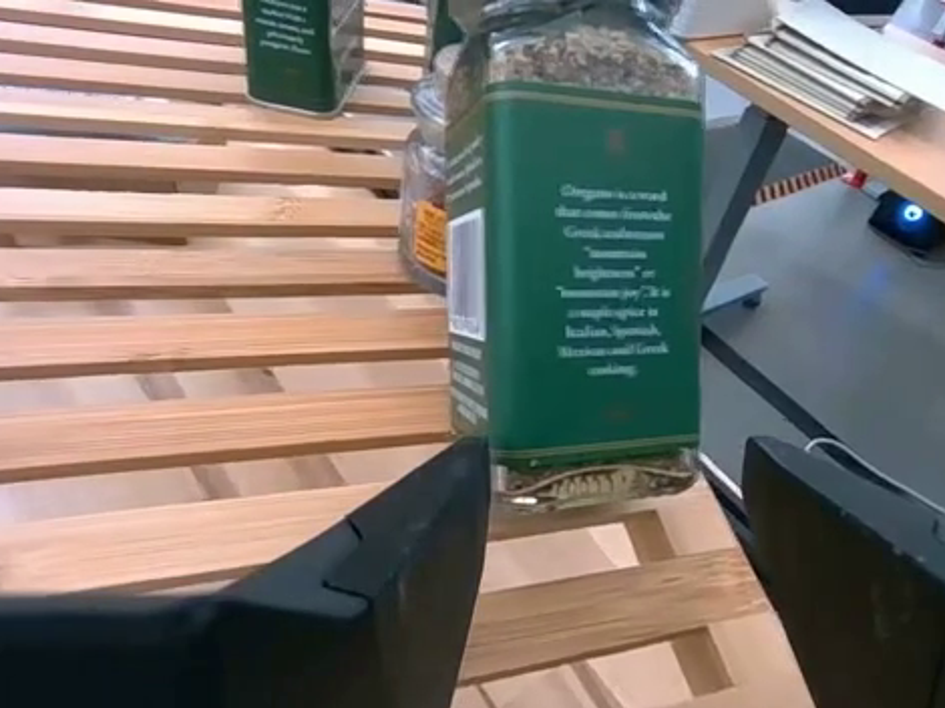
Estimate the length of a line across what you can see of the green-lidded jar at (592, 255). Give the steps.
Physical size ≈ 4.8 cm
Endpoints: (449, 255), (700, 255)
Apparent size = 700 − 449 = 251 px
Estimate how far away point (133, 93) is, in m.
0.22
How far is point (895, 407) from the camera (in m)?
1.84
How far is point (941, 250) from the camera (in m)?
2.63
